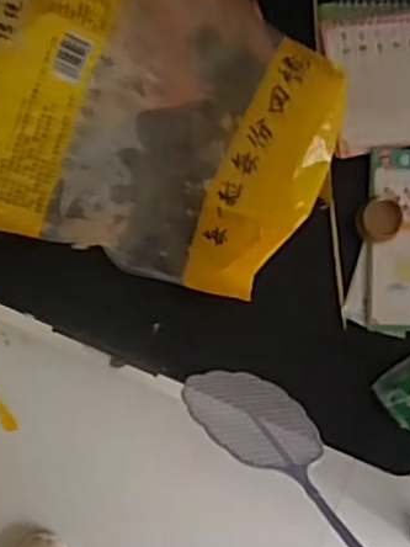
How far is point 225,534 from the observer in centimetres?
110.5

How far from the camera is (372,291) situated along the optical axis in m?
0.73

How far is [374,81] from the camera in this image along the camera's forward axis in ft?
2.44

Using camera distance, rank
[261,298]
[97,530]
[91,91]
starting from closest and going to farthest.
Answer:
[91,91]
[261,298]
[97,530]

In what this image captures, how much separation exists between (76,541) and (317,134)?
737 millimetres

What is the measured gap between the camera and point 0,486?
1.06m

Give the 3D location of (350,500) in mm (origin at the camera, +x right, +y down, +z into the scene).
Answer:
(225, 358, 1153)

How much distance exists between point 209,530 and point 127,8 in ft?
2.52

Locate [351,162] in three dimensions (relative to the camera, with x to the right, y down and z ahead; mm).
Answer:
(138, -105, 742)

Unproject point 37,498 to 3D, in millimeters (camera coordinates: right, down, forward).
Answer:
(-256, 346, 1068)

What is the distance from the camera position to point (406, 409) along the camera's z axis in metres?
0.70

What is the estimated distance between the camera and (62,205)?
66.5 centimetres

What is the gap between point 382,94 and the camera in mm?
744

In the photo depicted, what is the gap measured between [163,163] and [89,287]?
0.528ft

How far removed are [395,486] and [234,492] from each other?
26.3 cm

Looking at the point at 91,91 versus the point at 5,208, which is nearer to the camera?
the point at 5,208

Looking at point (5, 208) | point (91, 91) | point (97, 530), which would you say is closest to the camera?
point (5, 208)

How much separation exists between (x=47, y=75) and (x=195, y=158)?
160 mm

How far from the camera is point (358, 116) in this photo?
2.428 ft

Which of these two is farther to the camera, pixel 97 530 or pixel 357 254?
pixel 97 530

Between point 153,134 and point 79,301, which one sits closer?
point 153,134

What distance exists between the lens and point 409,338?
2.399 ft

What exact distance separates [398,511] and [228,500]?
27.9cm
